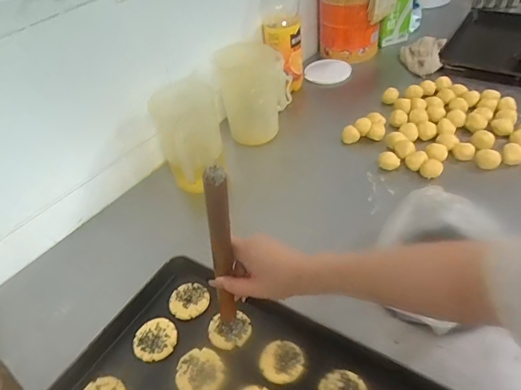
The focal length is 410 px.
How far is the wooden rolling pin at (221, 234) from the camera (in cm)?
52.6
